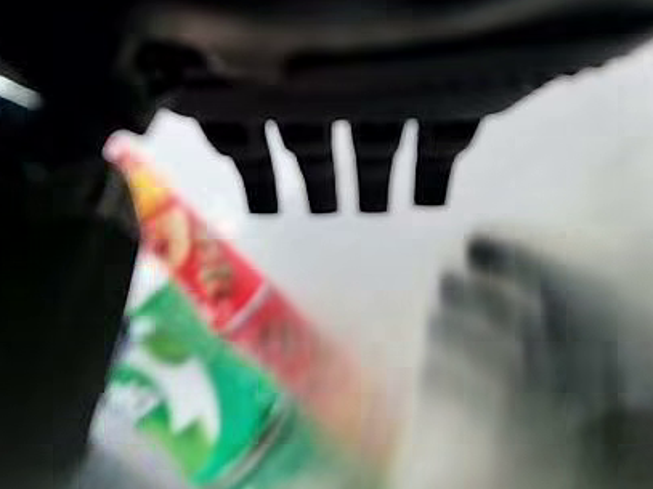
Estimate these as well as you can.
The surface at x=252, y=40 — depth (cm)? 6.4 centimeters
Compute the depth of the surface at x=129, y=217 in camera coordinates. Give it in cm. 8.4 centimeters
Which one is closer up, the surface at x=353, y=21 or the surface at x=246, y=132? the surface at x=353, y=21
Could you estimate how far the surface at x=15, y=119 is from the camera (cm)? 6.8 centimeters
Next, the distance between the surface at x=353, y=21 and the surface at x=121, y=28. Give it in cm. 3.0 centimeters
